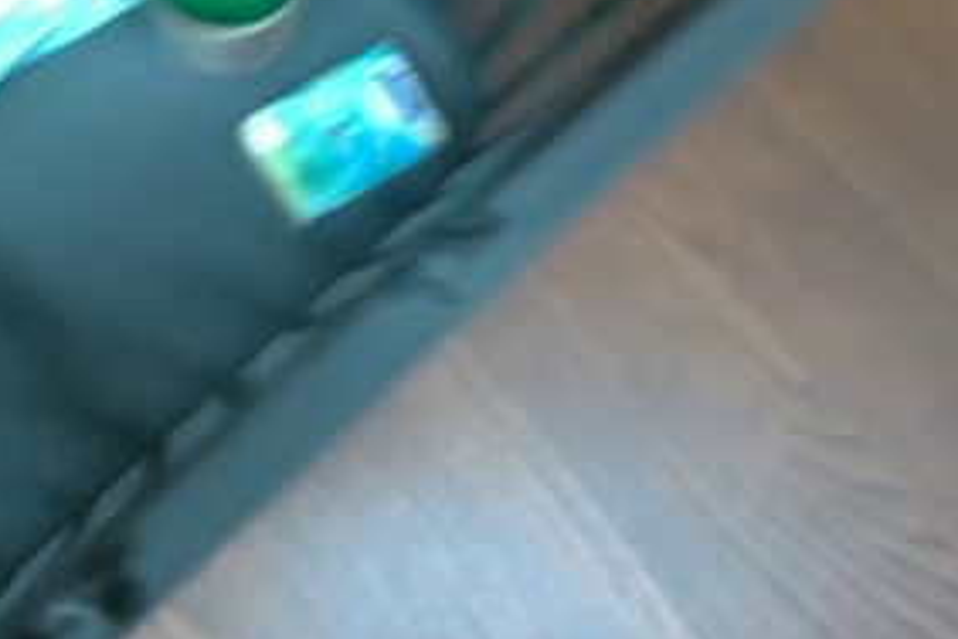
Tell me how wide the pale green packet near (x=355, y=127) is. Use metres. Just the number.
0.052
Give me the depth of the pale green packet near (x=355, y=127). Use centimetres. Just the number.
46.6
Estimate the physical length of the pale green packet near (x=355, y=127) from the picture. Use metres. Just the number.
0.077
